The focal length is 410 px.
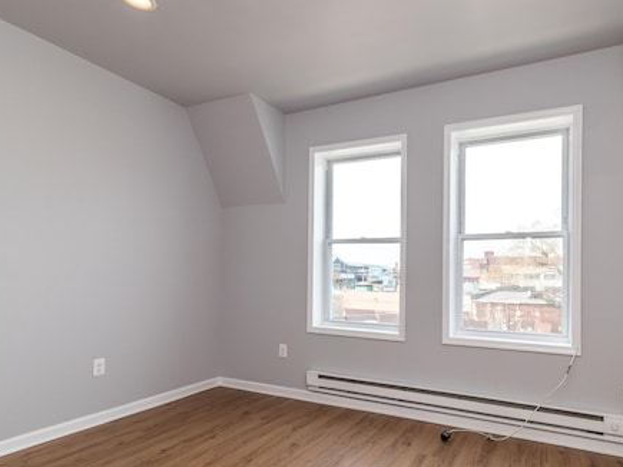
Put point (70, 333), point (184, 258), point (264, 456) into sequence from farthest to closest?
point (184, 258) > point (70, 333) > point (264, 456)

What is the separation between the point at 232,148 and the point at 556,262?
2.90 m

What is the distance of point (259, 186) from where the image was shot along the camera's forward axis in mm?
3994

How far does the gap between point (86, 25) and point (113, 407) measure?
2.67 m

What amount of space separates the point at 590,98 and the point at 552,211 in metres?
0.78

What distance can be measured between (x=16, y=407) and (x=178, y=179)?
206 centimetres

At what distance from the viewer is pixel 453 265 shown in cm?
309

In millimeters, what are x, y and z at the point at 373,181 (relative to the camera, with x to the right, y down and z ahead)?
(567, -465, 3673)

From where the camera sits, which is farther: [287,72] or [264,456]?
[287,72]

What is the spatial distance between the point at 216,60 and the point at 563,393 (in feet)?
10.9

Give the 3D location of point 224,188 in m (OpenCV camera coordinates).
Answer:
(-0.84, -0.44, 4.20)

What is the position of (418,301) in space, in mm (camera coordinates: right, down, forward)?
(860, 542, 3174)

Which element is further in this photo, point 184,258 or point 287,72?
point 184,258

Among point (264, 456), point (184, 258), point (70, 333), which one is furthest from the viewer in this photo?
point (184, 258)

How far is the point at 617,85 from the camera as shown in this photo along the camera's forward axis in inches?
99.2

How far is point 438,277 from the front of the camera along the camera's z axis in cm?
310

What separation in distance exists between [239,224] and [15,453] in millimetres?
2380

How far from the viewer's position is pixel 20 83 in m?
2.85

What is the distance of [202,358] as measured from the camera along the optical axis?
4.03 metres

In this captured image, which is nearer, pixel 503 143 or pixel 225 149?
pixel 503 143

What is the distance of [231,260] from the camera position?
13.9 feet

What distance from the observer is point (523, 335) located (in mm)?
2839

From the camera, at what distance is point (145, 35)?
2.79m
